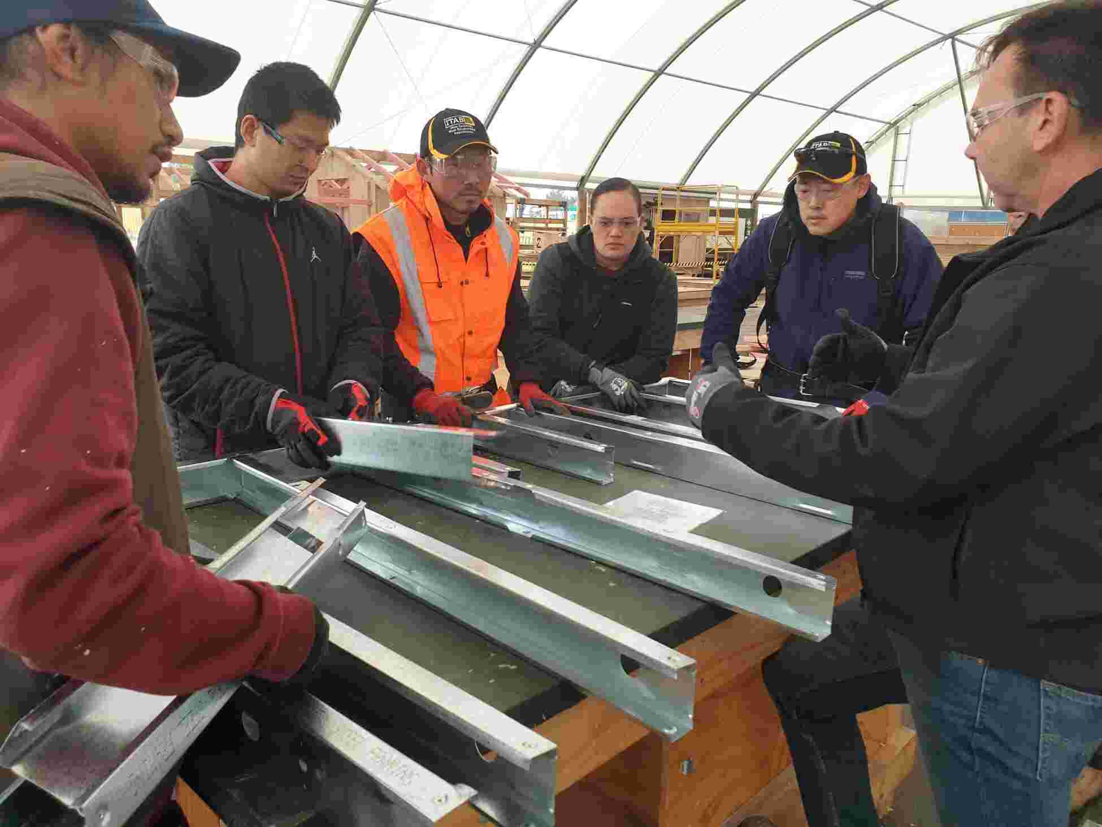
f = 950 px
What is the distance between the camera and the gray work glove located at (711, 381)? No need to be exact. 1.5 metres.
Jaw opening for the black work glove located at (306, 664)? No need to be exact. 0.1 metres.
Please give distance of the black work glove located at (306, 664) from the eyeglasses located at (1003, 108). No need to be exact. 1.1 metres.
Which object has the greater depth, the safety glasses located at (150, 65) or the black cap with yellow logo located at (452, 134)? The black cap with yellow logo.
